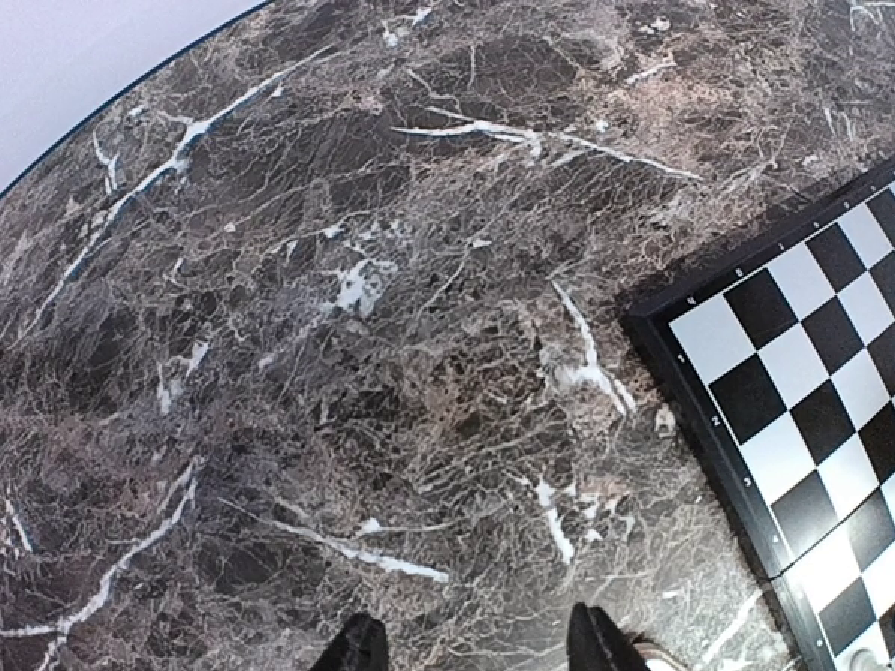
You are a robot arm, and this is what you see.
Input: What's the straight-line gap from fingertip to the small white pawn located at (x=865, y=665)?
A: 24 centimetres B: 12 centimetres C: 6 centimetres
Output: A
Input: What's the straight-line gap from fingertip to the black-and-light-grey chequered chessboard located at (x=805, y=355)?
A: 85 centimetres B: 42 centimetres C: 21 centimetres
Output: C
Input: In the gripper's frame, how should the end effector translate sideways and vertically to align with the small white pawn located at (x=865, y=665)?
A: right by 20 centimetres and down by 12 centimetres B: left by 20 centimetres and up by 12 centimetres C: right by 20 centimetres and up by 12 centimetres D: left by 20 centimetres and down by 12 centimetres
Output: A
